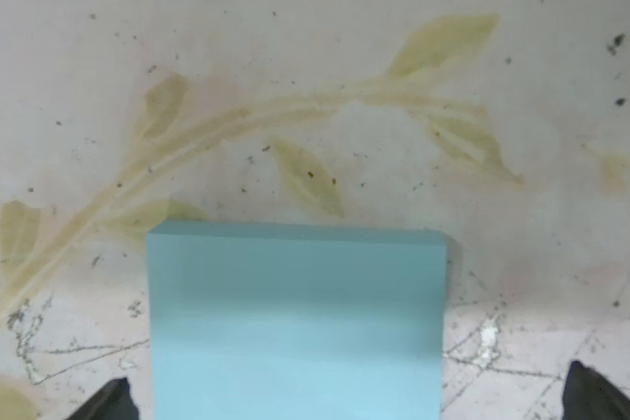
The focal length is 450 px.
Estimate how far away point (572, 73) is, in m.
0.113
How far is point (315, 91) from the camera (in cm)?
11.8
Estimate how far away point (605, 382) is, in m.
0.090
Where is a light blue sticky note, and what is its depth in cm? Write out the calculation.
Position in the image: (294, 316)
Endpoints: (153, 370), (440, 382)
Apparent span = √((440 − 153)² + (382 − 370)²) = 287 px
Real span ≈ 7.6 cm
Depth = focal length × real span ÷ apparent span = 450 × 7.6 ÷ 287 = 11.9 cm
